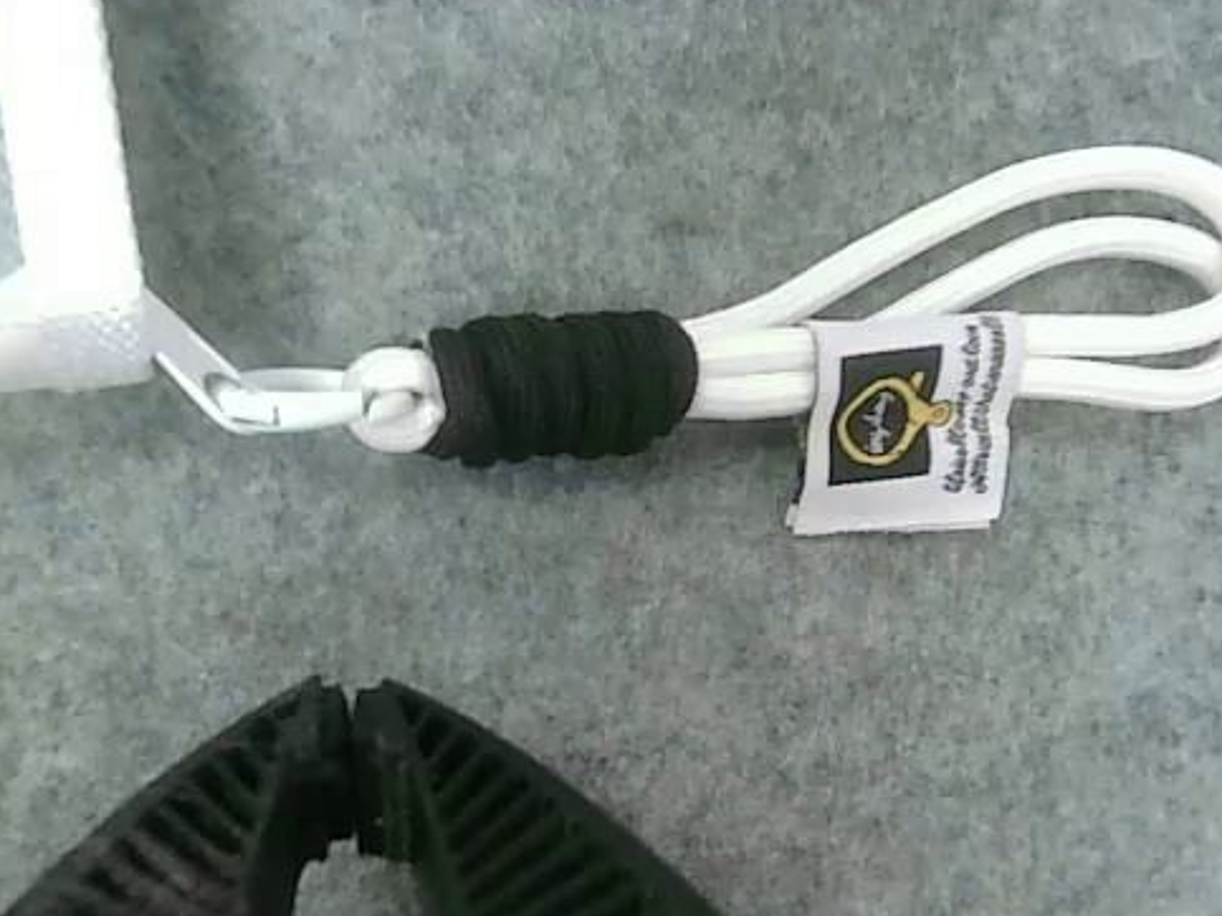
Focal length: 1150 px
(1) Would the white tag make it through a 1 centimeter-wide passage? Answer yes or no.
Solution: No
